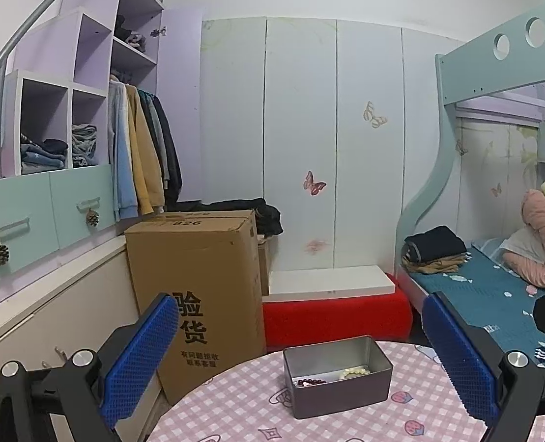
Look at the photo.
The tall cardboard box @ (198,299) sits 103.6 centimetres from the camera.
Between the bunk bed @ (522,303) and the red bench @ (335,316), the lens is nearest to the bunk bed.
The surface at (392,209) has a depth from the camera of 167.9 centimetres.
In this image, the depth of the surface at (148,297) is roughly 105.2 centimetres.
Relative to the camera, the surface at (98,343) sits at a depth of 79.7 centimetres.
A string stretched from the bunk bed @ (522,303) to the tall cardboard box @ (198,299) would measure 136.9 centimetres.
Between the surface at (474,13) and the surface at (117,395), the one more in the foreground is the surface at (117,395).
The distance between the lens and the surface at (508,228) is 164.2 centimetres.
